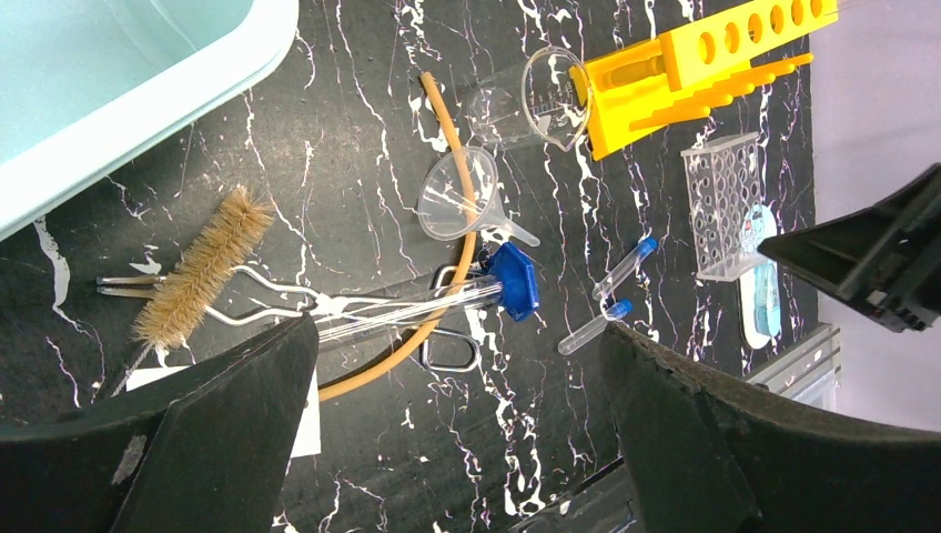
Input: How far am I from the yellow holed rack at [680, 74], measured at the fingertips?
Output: Approximately 268mm.
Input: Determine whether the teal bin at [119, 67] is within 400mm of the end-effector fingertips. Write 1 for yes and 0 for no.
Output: 1
